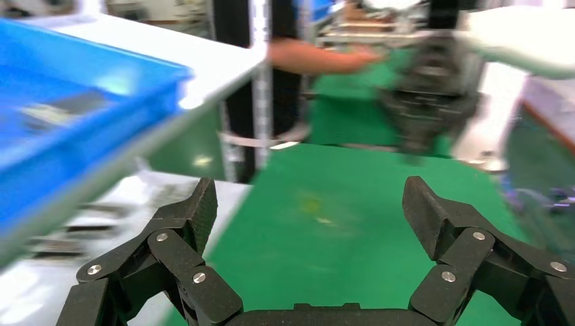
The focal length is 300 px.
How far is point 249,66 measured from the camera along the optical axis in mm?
585

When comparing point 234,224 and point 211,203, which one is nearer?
point 211,203

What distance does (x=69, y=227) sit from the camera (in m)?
0.714

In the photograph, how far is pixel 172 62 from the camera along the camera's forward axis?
406 mm

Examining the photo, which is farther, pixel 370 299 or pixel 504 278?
pixel 370 299

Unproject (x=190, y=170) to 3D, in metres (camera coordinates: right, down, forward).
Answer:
(-0.740, 0.027, 2.241)

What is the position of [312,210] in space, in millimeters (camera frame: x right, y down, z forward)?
(53, 94, 638)

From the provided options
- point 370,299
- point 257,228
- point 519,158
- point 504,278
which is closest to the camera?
point 504,278

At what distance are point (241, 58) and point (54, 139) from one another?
0.446 meters

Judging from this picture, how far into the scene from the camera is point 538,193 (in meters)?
2.031

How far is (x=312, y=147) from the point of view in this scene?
2.817 feet

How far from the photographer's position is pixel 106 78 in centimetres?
44.3

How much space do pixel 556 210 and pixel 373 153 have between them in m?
1.853

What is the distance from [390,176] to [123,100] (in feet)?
2.020

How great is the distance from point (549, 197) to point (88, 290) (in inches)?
104.61

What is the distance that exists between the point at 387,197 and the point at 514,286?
59.5cm

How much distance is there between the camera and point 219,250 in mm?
544

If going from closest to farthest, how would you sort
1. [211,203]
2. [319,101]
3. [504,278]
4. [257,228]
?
[504,278]
[211,203]
[257,228]
[319,101]

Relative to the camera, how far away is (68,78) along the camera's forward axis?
47.0 cm

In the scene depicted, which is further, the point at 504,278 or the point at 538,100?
the point at 538,100

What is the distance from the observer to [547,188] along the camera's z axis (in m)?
2.076

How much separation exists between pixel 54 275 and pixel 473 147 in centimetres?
184.6

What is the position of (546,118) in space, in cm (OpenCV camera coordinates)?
(251.5, -46.9, 285.0)
